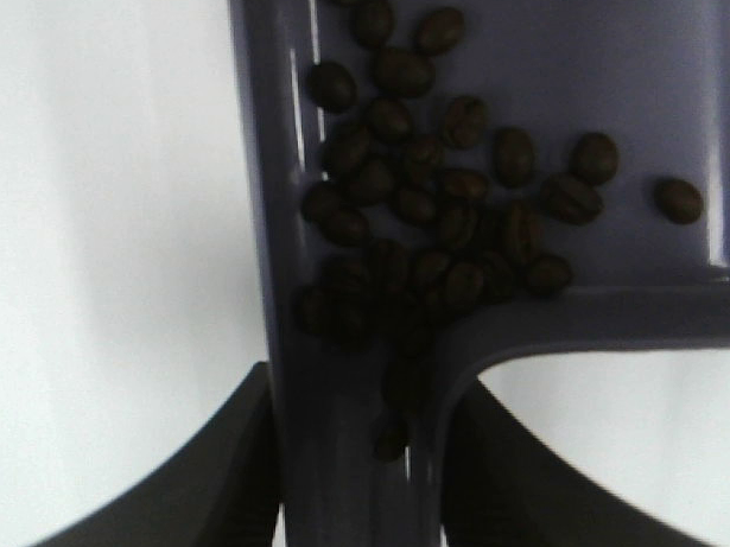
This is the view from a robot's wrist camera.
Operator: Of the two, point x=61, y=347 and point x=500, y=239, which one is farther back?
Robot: point x=61, y=347
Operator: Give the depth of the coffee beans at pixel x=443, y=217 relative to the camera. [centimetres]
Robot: 13 centimeters
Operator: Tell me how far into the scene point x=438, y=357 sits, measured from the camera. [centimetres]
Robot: 13 centimeters
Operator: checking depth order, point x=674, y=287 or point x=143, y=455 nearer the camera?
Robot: point x=674, y=287
